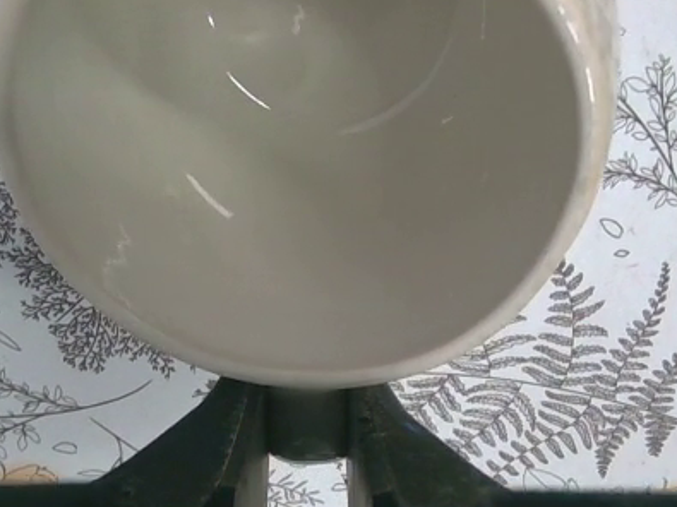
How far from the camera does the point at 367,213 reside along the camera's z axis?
0.122 metres

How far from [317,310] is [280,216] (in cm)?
2.2

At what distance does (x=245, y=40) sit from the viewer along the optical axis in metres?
0.132

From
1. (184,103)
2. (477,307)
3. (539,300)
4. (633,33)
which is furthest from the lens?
(539,300)

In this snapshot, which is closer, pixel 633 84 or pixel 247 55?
pixel 247 55

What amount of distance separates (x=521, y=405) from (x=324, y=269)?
12.5 cm

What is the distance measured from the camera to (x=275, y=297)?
0.368 ft

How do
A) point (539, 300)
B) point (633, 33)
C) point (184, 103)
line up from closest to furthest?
point (184, 103)
point (633, 33)
point (539, 300)

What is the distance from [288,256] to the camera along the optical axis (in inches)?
4.64

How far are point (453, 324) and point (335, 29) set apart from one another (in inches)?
2.62

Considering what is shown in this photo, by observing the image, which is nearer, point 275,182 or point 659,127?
point 275,182

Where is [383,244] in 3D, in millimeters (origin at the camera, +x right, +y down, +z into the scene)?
(8, -2, 116)

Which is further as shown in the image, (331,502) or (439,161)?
(331,502)

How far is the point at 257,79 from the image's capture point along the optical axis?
136 mm

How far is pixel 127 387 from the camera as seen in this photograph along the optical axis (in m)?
0.194

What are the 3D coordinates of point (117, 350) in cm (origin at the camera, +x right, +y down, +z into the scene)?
(-6.3, 2.8, 19.0)

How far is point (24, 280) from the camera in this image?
0.179 m

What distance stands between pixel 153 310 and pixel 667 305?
6.60 inches

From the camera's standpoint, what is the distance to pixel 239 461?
85 millimetres

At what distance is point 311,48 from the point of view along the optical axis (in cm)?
13.6

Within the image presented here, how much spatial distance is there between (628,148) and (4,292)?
176mm

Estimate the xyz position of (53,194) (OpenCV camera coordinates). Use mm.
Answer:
(-40, -8, 94)
